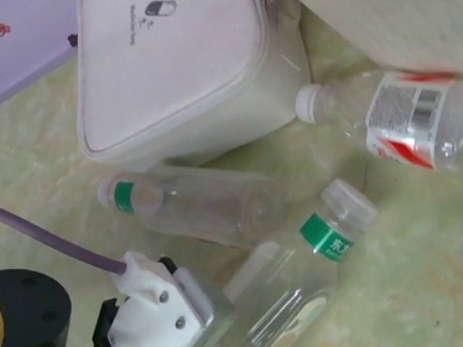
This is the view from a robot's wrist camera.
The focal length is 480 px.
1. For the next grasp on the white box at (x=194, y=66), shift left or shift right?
left
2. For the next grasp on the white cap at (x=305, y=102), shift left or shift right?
right
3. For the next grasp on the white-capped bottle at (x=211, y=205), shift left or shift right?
left
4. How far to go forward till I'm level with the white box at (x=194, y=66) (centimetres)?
approx. 31.9 centimetres
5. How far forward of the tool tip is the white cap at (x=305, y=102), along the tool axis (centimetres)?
approx. 28.8 centimetres
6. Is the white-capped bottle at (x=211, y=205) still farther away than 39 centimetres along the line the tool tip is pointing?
no
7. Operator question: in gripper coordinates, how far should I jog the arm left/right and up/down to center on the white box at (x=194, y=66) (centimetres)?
left: 3.2 centimetres; down: 6.1 centimetres
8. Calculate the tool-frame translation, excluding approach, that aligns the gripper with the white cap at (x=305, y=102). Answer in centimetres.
right: 5.8 centimetres; down: 8.1 centimetres
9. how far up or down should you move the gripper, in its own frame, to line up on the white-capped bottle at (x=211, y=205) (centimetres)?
down: 15.8 centimetres
